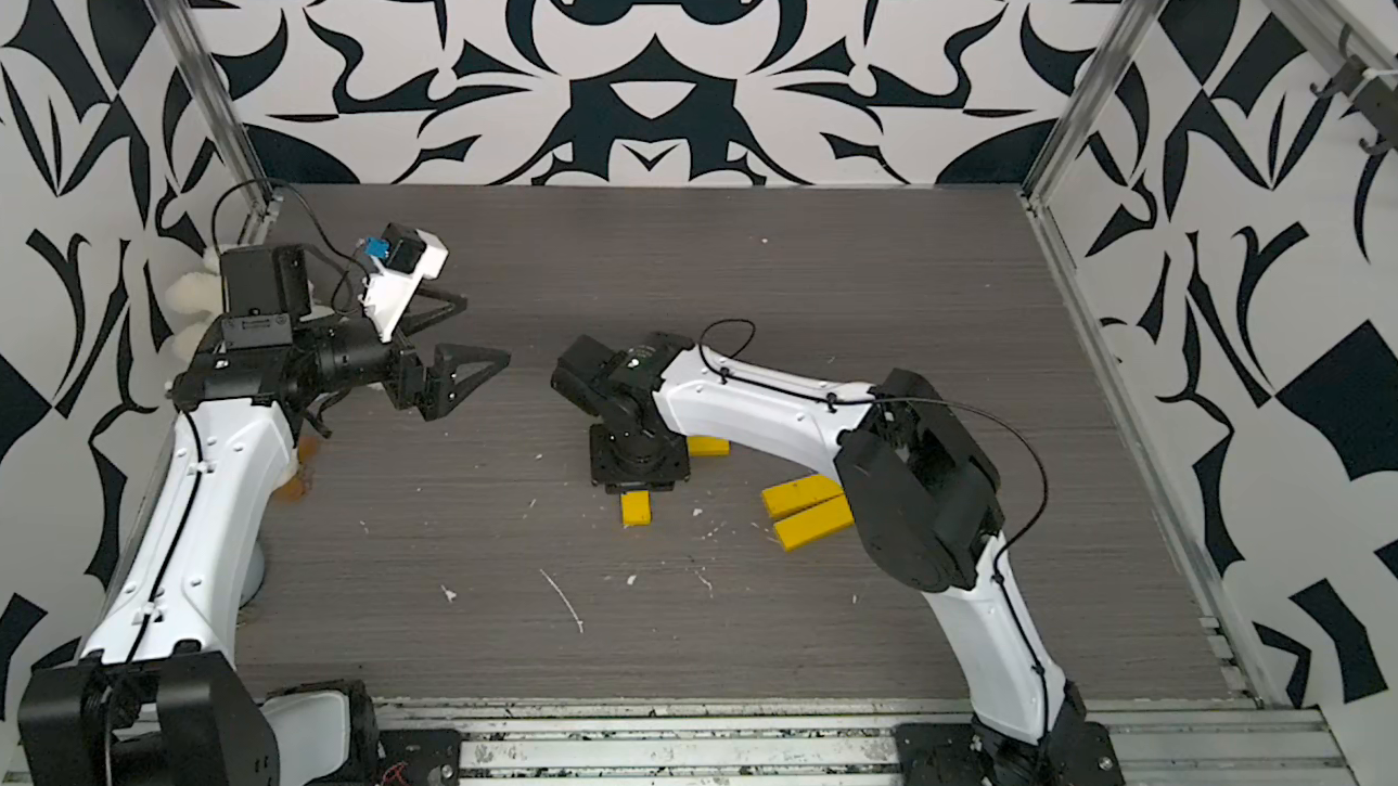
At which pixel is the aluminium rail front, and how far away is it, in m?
(1216, 771), 0.774 m
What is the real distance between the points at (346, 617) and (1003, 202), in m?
1.067
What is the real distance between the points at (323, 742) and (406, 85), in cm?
79.7
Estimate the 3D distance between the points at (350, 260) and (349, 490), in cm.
40.1
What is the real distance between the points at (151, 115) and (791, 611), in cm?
95.3
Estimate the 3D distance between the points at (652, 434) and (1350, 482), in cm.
64.5
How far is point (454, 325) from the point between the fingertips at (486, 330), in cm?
3.6
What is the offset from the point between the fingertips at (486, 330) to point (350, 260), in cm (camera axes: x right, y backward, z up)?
-8.8, 11.5, 6.2
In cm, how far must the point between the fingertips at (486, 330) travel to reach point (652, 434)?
18.1
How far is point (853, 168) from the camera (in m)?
1.246
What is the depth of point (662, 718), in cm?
80.6
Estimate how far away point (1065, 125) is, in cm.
116.9
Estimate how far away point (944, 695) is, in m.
0.807
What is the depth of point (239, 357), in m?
0.580
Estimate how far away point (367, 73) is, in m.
1.104
